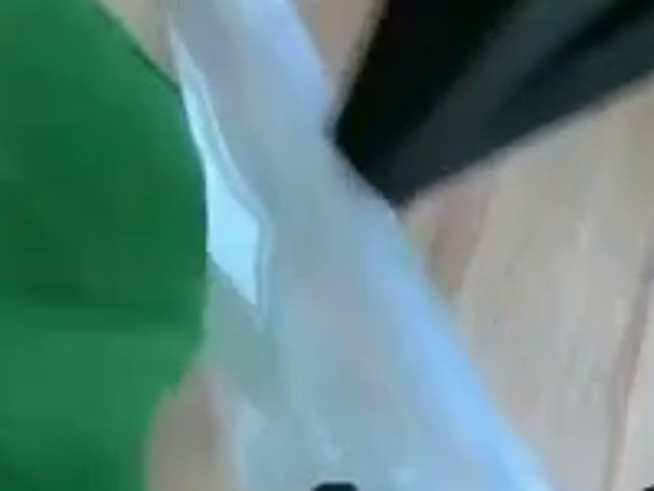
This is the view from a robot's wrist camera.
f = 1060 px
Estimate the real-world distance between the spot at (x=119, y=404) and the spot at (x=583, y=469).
About 178 millimeters.
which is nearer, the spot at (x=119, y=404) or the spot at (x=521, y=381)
The spot at (x=119, y=404).
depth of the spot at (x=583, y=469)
About 351 millimeters.
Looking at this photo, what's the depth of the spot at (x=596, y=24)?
About 118 millimeters.
